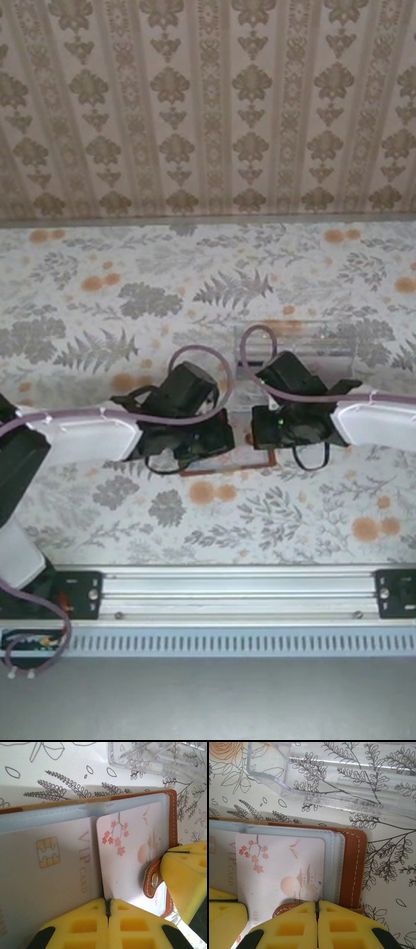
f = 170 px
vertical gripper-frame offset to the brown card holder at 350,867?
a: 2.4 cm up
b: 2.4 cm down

a

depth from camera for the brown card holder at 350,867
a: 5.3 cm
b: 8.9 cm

b

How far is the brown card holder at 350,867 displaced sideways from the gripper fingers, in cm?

1.8 cm right

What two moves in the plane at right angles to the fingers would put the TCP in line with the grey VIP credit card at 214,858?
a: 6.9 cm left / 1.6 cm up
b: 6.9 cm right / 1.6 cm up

a

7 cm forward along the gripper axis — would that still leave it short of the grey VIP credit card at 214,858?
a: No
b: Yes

a

